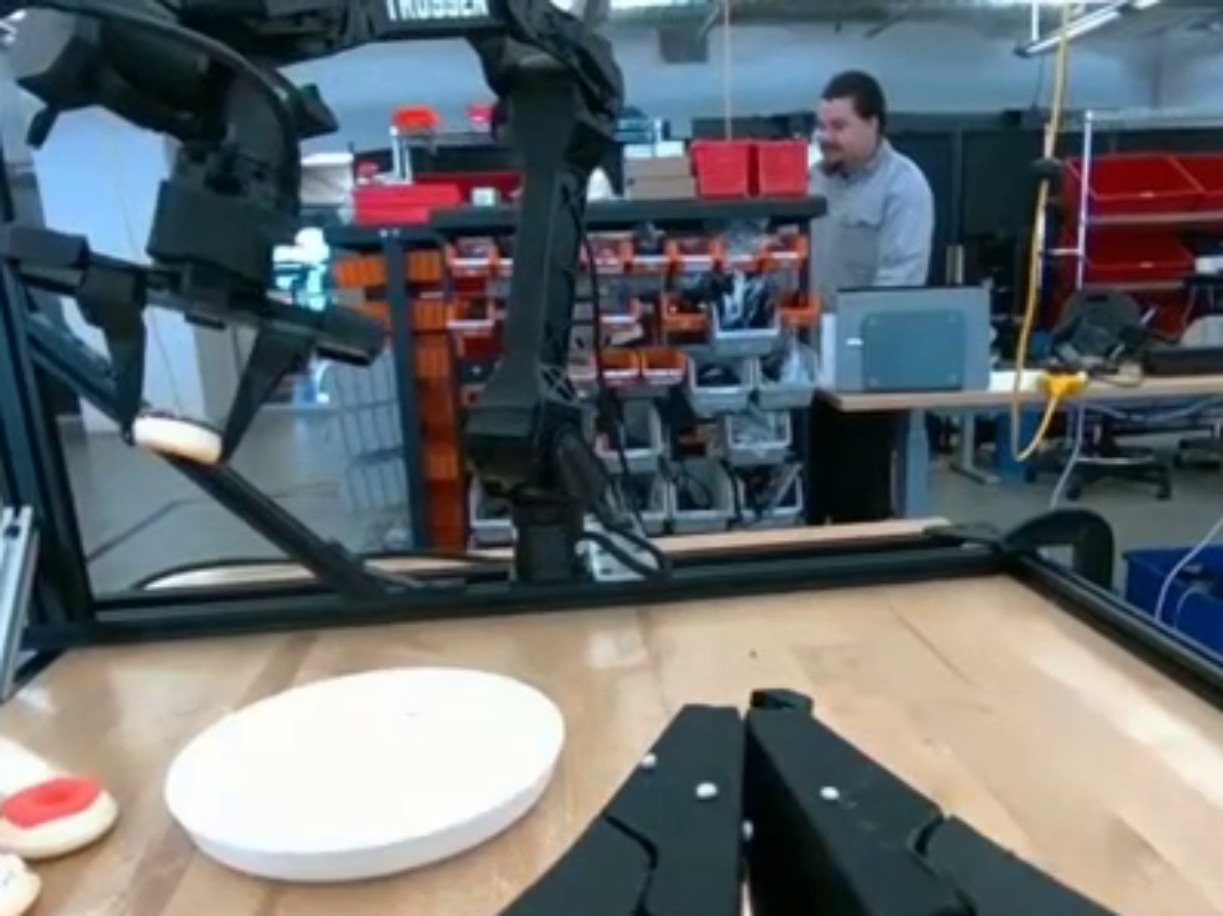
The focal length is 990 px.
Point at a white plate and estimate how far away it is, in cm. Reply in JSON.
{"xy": [373, 769], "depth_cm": 50.5}
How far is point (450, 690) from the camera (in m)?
0.582
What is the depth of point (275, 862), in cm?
42.7
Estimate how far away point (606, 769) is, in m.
0.517
